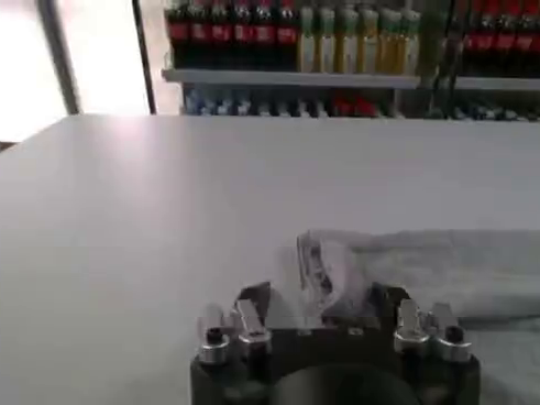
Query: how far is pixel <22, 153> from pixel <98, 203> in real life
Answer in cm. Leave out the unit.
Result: 17.1
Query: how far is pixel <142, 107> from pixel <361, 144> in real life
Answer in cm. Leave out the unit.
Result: 177.2
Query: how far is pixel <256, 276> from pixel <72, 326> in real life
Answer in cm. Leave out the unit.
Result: 11.0
